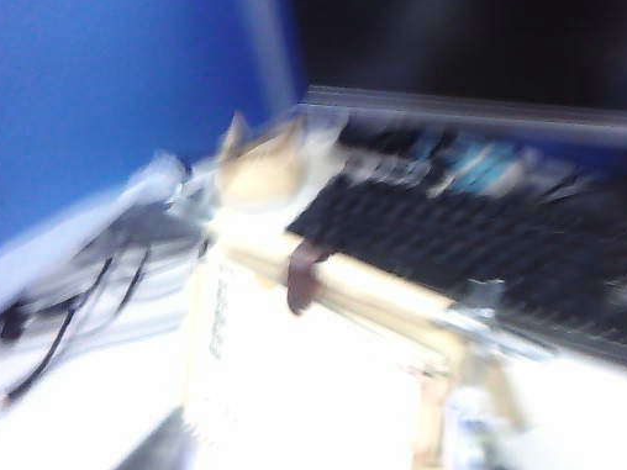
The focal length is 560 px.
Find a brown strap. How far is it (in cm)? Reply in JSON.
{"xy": [301, 281], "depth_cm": 29.3}
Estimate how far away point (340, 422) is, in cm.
28.5
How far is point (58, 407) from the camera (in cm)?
41.2
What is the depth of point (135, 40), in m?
0.61
